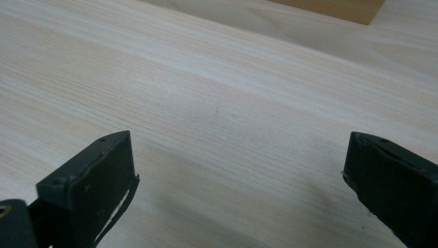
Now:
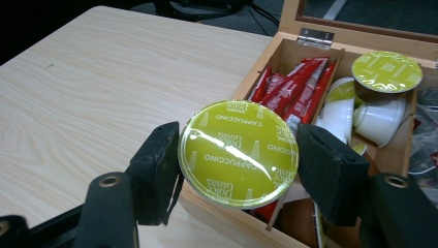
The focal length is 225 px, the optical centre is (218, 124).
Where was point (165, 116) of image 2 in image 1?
out of view
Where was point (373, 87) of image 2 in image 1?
out of view
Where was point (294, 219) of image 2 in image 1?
out of view
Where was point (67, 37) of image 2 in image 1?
out of view
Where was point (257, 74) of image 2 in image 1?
out of view
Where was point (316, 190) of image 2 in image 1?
on the gripper
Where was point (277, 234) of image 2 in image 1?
out of view
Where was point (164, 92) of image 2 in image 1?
out of view
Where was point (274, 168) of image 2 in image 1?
out of view
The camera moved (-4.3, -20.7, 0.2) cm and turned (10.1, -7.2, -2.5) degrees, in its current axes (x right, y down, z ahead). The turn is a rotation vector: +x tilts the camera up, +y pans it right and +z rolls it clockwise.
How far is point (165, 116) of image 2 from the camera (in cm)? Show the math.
Match in image 1: out of view, so can't triangulate
Depth by eye ≈ 31.9 cm
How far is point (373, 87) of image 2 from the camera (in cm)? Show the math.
Match in image 1: out of view, so can't triangulate
Depth by eye ≈ 19.5 cm
